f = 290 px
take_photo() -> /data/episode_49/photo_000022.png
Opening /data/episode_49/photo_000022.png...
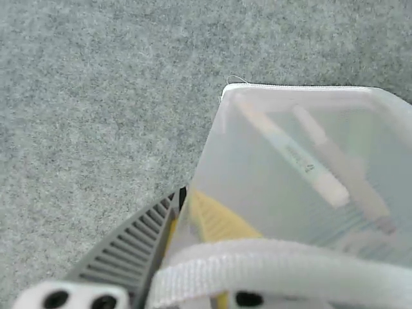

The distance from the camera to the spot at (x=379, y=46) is 0.247 meters.
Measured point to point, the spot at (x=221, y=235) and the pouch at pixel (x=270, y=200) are 0.117 meters apart.
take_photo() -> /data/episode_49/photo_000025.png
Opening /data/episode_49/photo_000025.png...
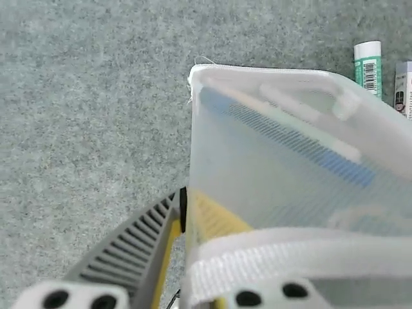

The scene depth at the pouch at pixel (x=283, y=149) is 0.185 meters.
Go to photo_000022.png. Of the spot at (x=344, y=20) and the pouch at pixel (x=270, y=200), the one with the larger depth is the spot at (x=344, y=20).
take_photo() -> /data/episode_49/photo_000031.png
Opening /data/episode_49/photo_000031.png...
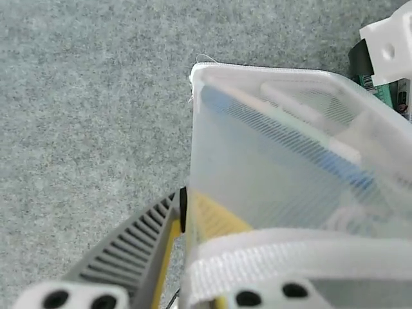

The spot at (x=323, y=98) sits 0.197 meters from the camera.
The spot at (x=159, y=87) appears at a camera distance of 0.251 meters.
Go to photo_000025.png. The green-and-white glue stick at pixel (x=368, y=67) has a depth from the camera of 0.240 meters.
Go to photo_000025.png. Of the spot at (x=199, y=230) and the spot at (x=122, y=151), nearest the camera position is the spot at (x=199, y=230).
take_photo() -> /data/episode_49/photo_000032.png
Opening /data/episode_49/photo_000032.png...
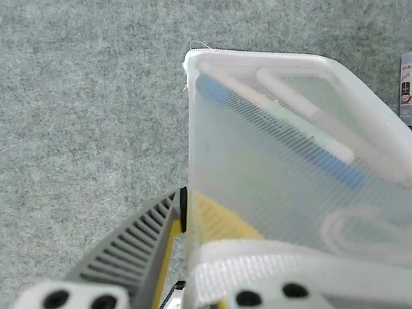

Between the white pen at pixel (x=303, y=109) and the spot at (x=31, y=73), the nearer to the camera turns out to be the white pen at pixel (x=303, y=109).
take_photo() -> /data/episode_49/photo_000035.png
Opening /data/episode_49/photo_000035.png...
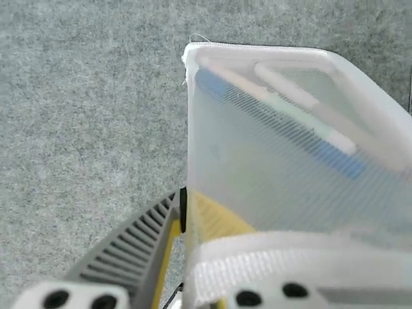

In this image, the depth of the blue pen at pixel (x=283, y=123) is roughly 0.192 meters.
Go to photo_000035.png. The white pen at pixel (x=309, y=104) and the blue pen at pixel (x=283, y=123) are 0.023 meters apart.
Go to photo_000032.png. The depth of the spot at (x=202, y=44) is 0.242 meters.
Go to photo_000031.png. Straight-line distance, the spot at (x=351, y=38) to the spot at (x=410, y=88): 0.065 meters.
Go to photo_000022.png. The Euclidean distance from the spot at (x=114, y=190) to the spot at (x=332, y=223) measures 0.177 meters.
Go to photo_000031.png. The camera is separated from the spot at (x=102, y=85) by 0.251 meters.
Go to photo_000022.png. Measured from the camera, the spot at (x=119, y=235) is 0.083 meters away.
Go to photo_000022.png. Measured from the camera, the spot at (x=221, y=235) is 0.083 meters away.
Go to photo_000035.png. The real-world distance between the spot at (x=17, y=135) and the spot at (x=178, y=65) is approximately 0.151 meters.
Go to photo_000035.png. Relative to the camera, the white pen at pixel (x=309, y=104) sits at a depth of 0.197 meters.
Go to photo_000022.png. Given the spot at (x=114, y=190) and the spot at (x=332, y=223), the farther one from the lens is the spot at (x=114, y=190).
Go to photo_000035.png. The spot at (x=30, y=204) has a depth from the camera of 0.261 meters.
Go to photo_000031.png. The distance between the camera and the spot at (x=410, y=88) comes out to 0.245 meters.
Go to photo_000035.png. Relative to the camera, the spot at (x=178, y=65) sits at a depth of 0.244 meters.
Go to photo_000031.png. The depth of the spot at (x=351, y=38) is 0.245 meters.
